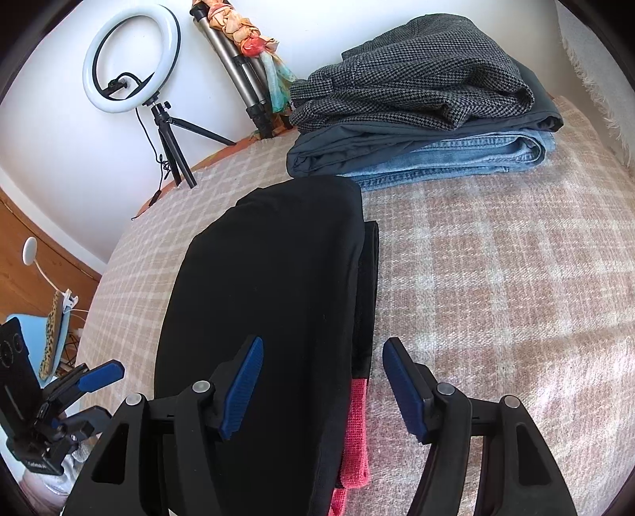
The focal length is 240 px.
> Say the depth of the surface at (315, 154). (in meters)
About 0.18 meters
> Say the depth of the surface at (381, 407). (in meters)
About 0.12 meters
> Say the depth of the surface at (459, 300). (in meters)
About 0.13 meters
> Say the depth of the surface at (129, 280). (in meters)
About 0.36 meters
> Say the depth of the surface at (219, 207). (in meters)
About 0.31 meters
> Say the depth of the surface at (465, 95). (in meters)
About 0.11 meters
